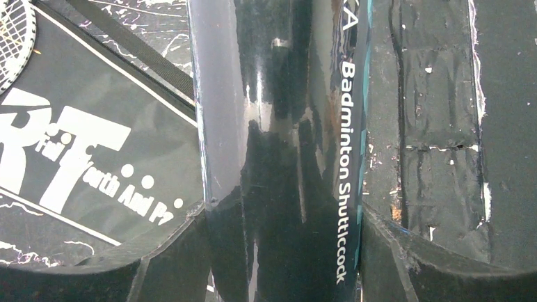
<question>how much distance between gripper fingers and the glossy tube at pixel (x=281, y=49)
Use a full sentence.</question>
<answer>From the end effector fingertips to the glossy tube at pixel (x=281, y=49) it is 82 mm.</answer>
